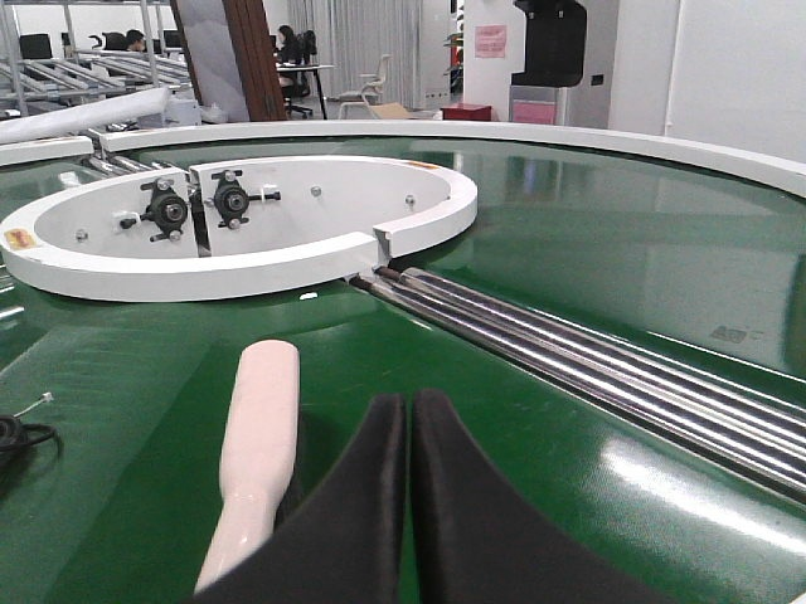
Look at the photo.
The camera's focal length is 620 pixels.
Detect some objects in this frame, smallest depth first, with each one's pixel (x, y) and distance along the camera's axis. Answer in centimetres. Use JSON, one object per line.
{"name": "white plastic handle", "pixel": [258, 448], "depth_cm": 30.9}
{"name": "silver metal rod", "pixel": [746, 452], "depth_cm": 38.8}
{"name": "black cable", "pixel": [15, 436], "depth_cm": 39.8}
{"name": "silver metal rod", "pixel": [785, 422], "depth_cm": 41.7}

